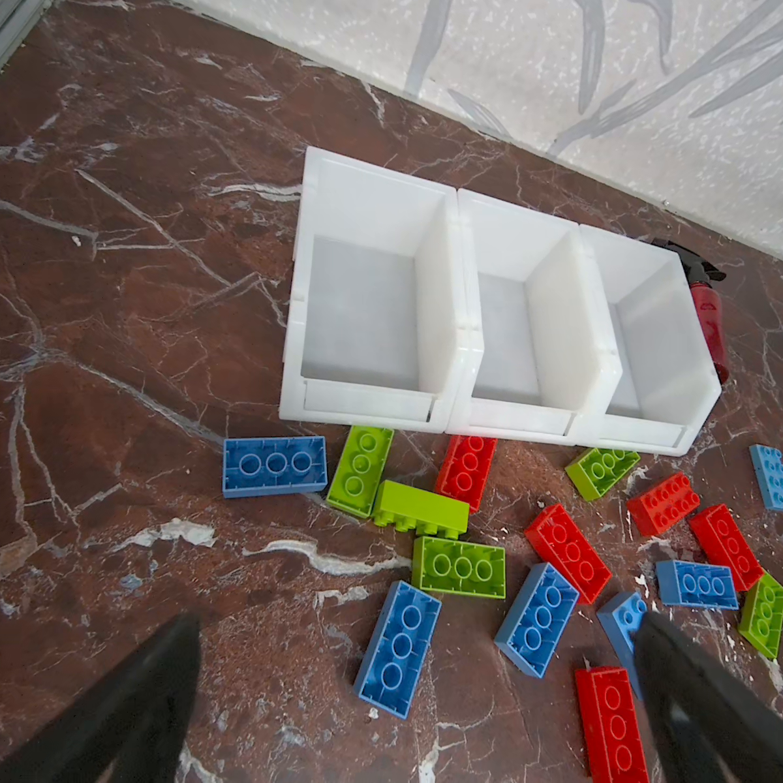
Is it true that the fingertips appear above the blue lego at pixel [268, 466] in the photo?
no
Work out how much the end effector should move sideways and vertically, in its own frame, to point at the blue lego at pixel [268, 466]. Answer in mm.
left by 95, down by 86
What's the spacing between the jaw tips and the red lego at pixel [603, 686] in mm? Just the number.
293
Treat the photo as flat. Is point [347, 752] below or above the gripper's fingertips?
below
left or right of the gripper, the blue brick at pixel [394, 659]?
left
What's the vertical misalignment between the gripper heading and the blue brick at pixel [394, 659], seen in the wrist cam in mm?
down by 176
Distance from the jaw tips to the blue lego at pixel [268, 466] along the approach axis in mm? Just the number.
180
